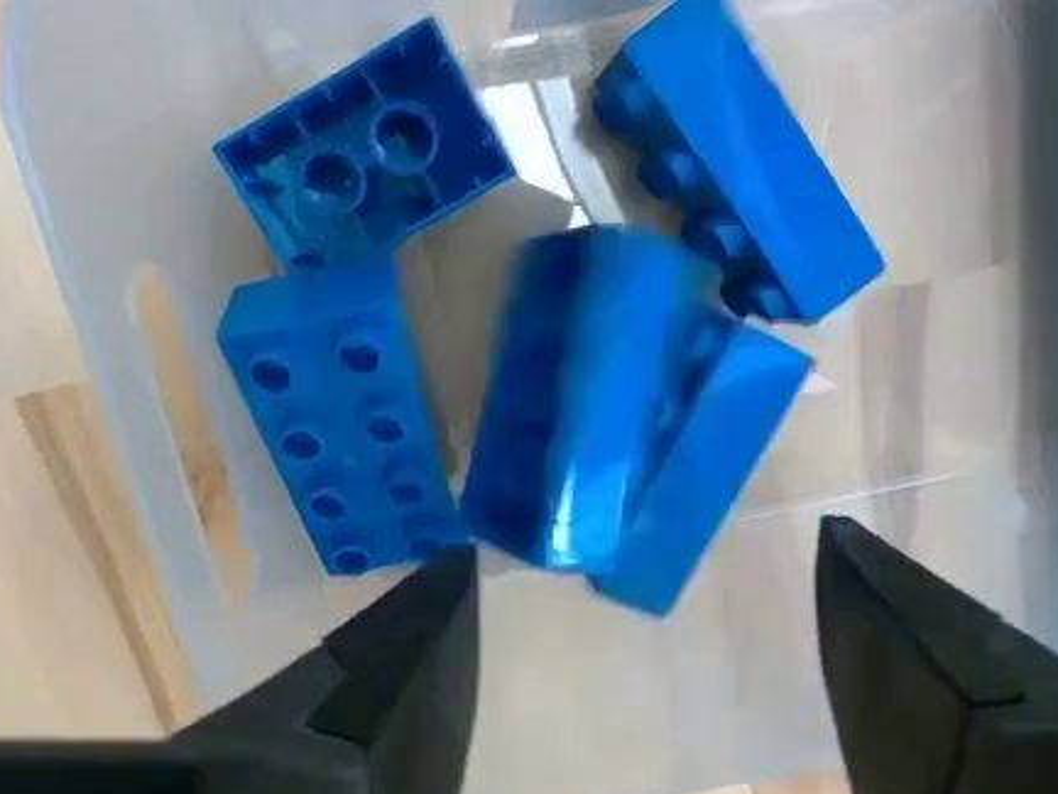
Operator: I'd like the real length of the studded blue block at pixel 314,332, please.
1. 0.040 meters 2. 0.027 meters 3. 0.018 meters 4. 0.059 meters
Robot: 4.
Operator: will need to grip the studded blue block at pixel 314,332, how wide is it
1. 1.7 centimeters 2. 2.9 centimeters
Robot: 2.
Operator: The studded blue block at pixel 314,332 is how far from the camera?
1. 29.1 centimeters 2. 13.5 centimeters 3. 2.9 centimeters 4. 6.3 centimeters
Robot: 2.
